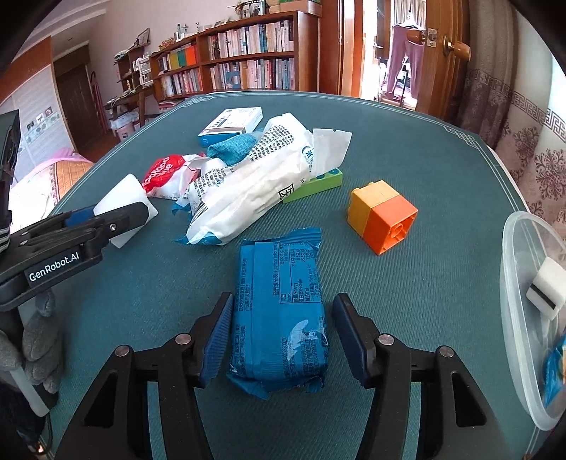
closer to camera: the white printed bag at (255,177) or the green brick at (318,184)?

the white printed bag

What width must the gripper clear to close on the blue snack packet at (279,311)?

4.7 cm

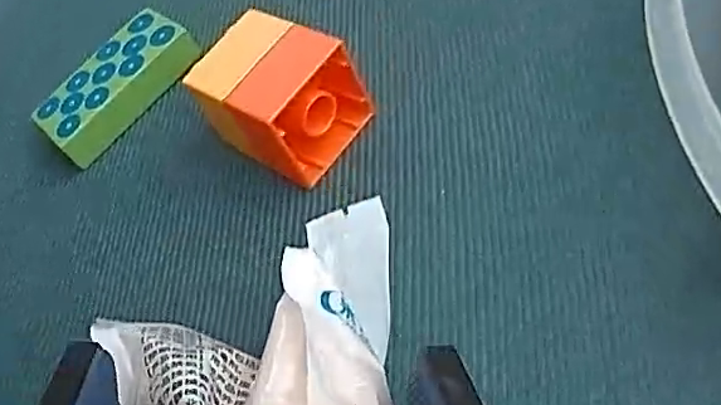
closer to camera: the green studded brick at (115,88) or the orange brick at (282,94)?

the orange brick

